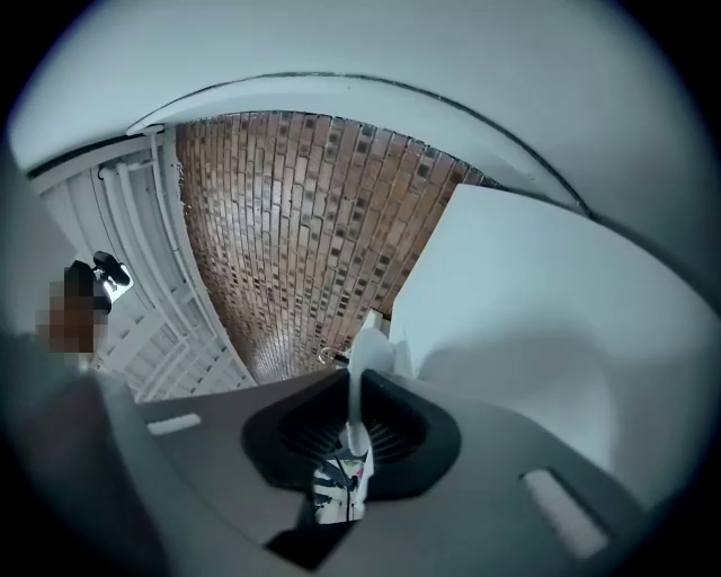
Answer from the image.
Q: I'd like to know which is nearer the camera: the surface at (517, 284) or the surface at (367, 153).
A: surface at (517, 284)
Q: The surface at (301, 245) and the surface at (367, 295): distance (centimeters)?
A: 45.5
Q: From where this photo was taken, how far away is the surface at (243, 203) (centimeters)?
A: 78.1
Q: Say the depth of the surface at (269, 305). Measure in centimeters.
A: 126.7
